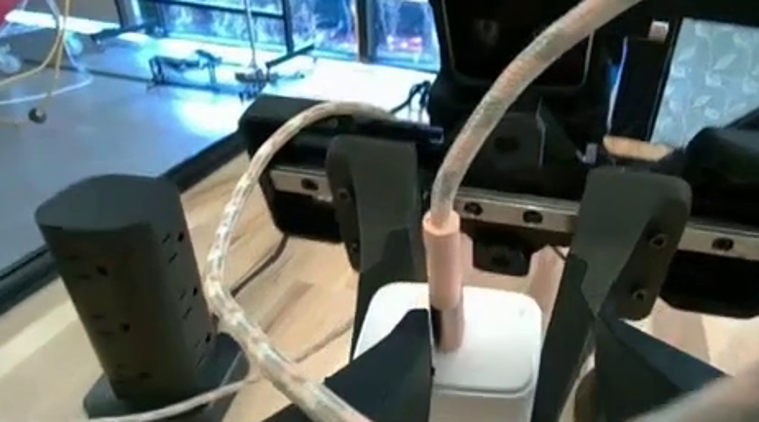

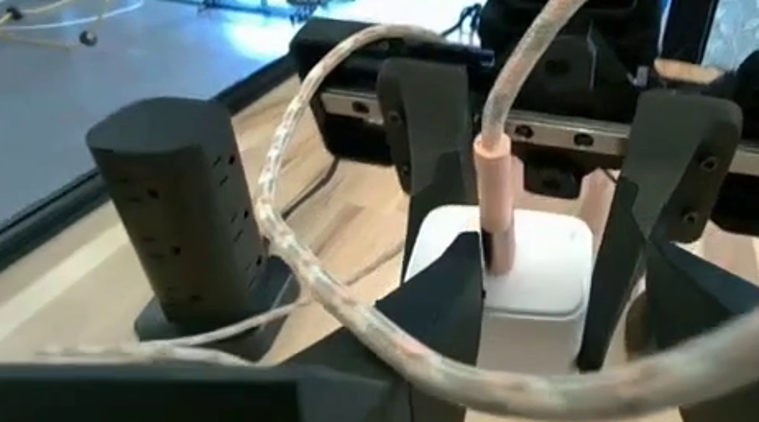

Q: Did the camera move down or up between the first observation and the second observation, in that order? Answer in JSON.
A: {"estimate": "down"}
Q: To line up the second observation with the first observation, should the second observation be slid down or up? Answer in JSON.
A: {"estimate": "down"}
